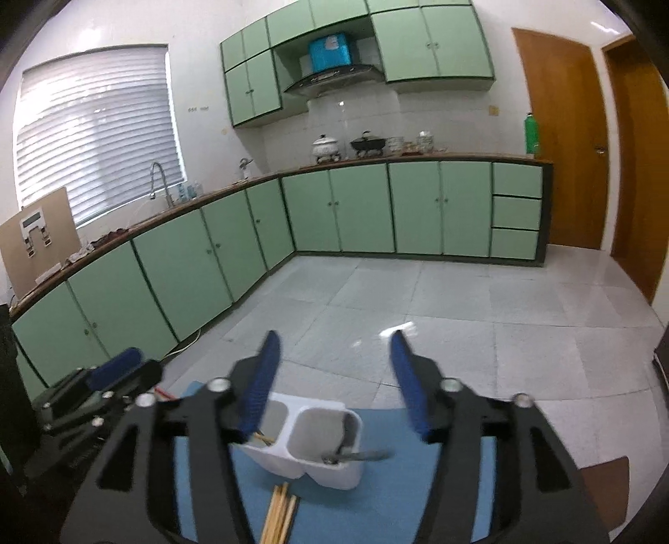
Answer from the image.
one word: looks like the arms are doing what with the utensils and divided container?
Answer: sorting
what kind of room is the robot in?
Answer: a kitchen
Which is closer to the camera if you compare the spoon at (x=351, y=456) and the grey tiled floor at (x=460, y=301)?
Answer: the spoon
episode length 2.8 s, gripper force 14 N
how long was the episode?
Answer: The episode was 2.8 s long.
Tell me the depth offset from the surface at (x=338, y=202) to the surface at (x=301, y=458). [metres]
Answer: -1.72 m
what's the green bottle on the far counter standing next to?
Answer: a wooden door
